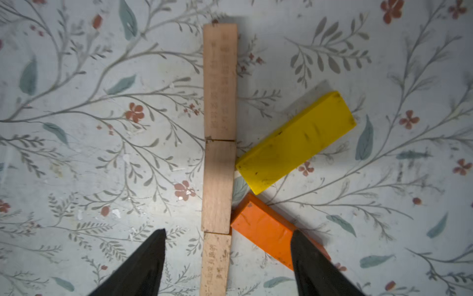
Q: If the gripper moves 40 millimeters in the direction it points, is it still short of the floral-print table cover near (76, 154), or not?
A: yes
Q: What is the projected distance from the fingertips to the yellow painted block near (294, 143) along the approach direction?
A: approximately 52 millimeters
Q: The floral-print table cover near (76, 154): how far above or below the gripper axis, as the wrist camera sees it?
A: up 14 millimeters
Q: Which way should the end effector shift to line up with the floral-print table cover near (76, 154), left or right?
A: left
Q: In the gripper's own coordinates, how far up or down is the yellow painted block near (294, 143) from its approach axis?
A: up 33 millimeters
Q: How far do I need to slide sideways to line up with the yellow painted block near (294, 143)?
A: right 49 millimeters
